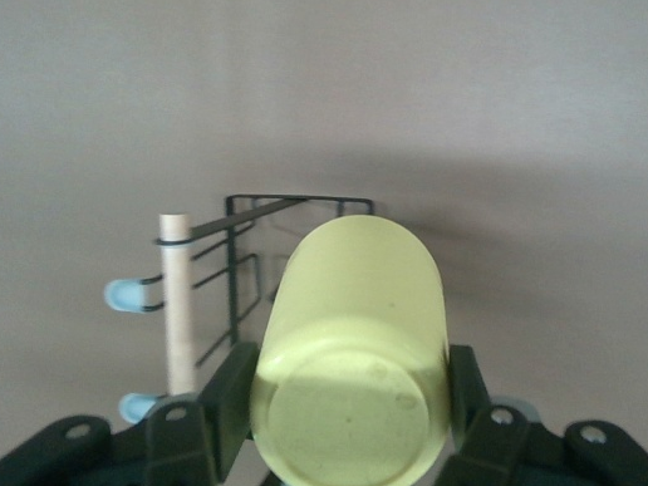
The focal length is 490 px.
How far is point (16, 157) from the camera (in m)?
0.479
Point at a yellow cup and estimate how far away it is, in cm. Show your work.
Pixel: (351, 389)
Endpoints: (261, 353), (446, 353)
Span in the image = 446 - 261 = 185 px
True span ~ 5.3 cm
Distance from the camera = focal length * true span / span in the image = 490 * 5.3 / 185 = 14.0 cm
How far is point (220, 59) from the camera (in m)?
0.421
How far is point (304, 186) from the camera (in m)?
0.418
